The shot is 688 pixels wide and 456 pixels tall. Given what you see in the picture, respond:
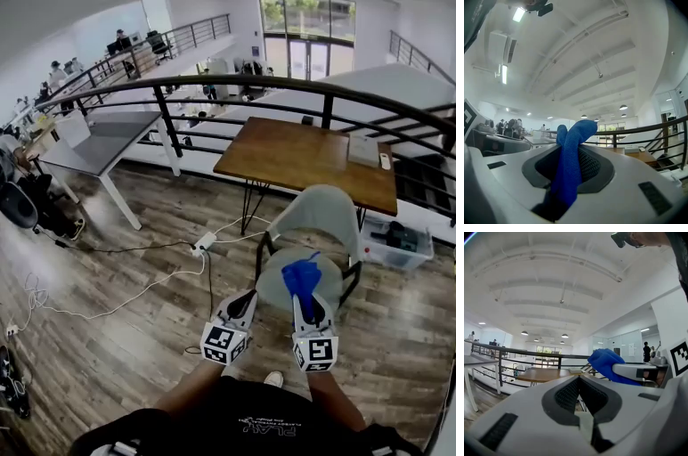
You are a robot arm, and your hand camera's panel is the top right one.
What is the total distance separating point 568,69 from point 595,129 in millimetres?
3103

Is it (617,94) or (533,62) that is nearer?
(533,62)

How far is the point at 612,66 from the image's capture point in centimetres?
245.2

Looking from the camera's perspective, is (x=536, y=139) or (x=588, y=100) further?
(x=588, y=100)

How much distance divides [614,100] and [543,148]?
5755 mm

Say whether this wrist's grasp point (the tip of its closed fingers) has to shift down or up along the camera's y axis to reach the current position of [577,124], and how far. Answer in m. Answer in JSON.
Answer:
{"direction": "up", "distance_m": 0.030}

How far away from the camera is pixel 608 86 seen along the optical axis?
3.641 m

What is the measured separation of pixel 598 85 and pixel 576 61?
6.427 feet

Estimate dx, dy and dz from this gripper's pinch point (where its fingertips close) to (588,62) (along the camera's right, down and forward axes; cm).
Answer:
(56.2, -205.4, 221.8)

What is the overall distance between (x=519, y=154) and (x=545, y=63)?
2.874 m

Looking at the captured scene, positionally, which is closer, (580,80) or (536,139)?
(536,139)

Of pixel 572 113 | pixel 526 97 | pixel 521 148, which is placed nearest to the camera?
pixel 521 148

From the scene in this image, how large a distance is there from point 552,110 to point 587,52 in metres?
4.098

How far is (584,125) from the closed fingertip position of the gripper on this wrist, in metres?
0.047

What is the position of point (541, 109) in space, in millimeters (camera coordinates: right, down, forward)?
(-2381, -199, 4244)

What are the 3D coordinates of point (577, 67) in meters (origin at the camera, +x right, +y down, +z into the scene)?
(0.099, -1.913, 2.529)

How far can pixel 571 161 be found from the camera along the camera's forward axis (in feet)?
0.279

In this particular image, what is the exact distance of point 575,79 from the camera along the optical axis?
10.755 feet

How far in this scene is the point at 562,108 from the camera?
520.7cm

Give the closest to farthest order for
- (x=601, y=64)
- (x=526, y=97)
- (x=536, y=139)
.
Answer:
(x=536, y=139) → (x=601, y=64) → (x=526, y=97)

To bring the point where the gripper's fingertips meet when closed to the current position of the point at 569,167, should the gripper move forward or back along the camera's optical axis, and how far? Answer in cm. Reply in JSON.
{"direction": "back", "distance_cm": 2.4}

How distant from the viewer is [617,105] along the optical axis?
509.3cm

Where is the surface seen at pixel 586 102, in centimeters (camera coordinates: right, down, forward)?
(83.7, -76.2, 512.7)

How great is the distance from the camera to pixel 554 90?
364.8 cm

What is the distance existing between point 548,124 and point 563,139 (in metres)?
5.031

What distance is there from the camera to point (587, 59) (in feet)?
7.254

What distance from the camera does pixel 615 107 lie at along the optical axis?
533.2cm
